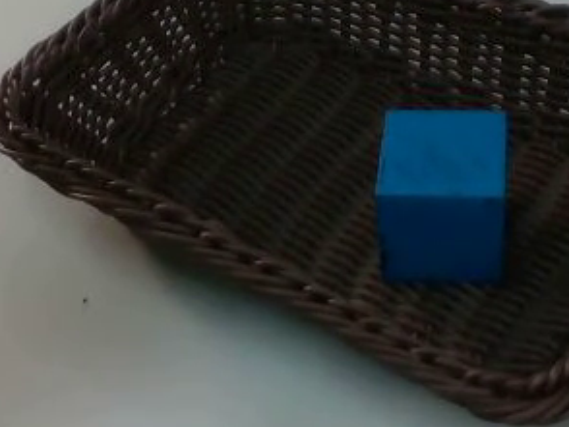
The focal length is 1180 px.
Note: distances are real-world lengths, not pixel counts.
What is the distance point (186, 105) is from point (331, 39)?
0.079 metres

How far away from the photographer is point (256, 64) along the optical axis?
585mm

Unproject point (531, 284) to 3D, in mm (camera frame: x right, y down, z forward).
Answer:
(100, 29, 472)

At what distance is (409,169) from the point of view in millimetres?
450

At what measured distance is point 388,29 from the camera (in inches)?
21.91

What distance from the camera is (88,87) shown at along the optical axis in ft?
1.774

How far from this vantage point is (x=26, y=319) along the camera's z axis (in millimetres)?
504

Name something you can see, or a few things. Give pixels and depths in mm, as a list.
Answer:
- blue cube [442,194]: 441 mm

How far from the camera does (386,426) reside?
0.448 m

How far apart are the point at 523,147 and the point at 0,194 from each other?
242 millimetres

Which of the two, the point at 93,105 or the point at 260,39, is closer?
the point at 93,105

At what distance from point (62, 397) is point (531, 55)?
24.6cm

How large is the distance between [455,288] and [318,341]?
60mm

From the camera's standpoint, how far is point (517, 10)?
512mm

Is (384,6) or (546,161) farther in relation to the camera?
(384,6)

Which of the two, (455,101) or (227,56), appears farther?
(227,56)

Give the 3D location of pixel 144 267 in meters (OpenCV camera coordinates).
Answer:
(-0.061, 0.024, 0.517)

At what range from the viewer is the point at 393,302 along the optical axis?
474 mm
